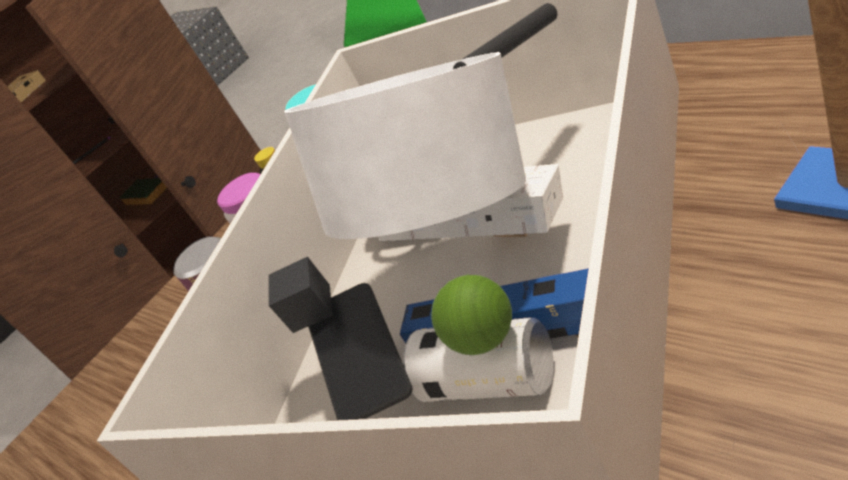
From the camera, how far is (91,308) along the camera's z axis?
175.7 cm

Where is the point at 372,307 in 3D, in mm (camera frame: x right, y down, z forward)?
(-49, 64, 767)

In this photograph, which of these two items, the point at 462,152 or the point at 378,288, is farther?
the point at 378,288

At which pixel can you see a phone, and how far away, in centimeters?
(359, 356), 73.1 centimeters

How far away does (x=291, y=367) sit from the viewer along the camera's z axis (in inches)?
33.88

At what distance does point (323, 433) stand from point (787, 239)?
17.74 inches

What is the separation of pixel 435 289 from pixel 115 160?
4.777 ft

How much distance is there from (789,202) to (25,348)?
2.45 m

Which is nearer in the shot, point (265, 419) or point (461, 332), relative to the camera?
point (461, 332)

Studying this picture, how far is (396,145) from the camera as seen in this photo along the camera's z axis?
638mm

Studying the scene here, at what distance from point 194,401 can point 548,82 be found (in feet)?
1.86

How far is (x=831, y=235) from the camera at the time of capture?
70.1 centimetres

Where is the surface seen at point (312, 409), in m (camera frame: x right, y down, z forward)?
(-0.113, 0.172, 0.815)

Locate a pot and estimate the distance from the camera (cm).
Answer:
(415, 142), 63.8 cm

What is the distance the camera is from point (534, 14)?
867mm

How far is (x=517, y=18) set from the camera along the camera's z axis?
94.9cm

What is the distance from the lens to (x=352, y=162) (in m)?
0.65

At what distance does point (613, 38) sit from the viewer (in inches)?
36.86

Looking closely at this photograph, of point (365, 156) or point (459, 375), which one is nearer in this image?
point (365, 156)
